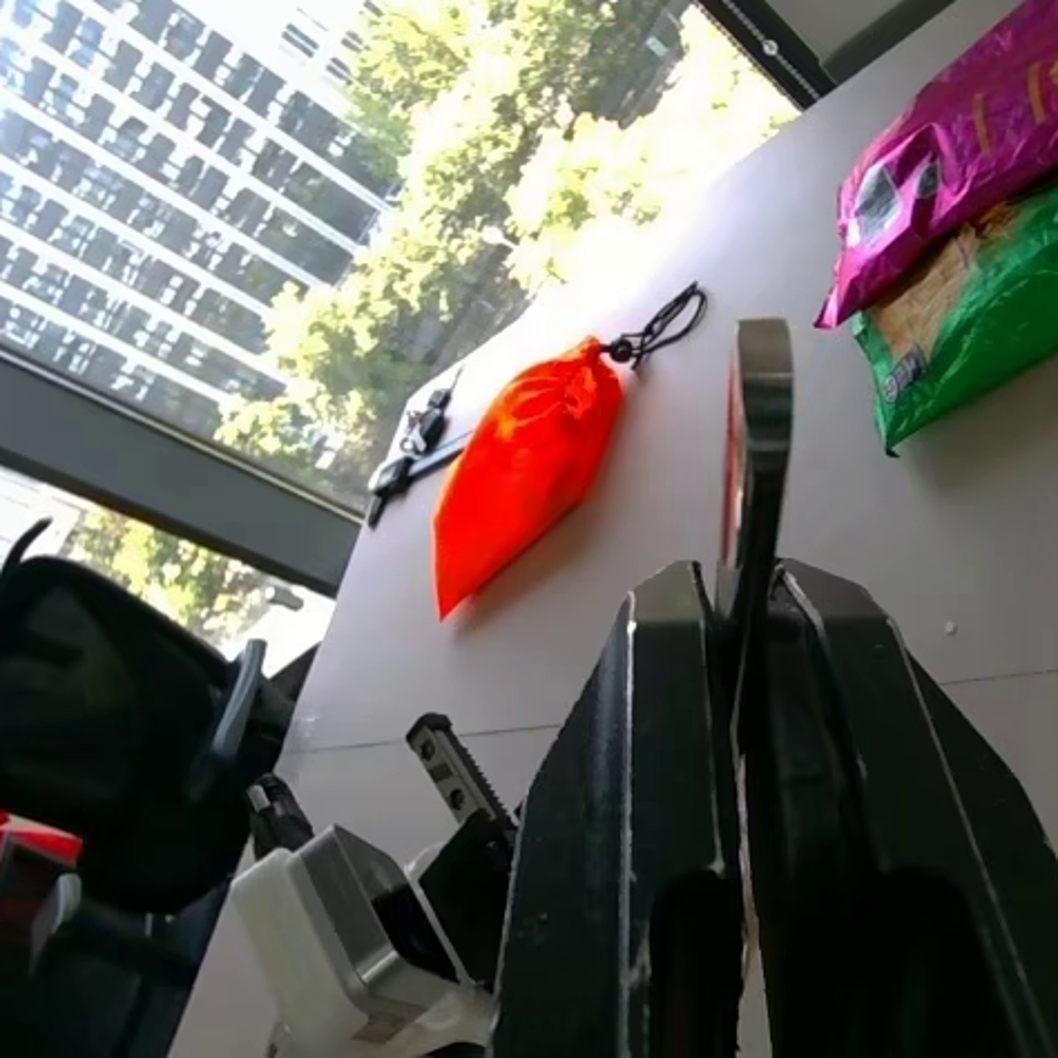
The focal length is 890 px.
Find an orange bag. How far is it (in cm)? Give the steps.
Pixel: (527, 465)
Opposite edges: (497, 401), (597, 471)
Size in the image = sqrt((597 - 497)^2 + (471 - 401)^2) = 122 px
True size: about 7.9 cm
Depth = focal length * true size / size in the image = 890 * 7.9 / 122 = 57.6 cm
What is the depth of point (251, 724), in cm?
103.5
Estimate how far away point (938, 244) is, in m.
0.365
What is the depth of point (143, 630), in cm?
109.6
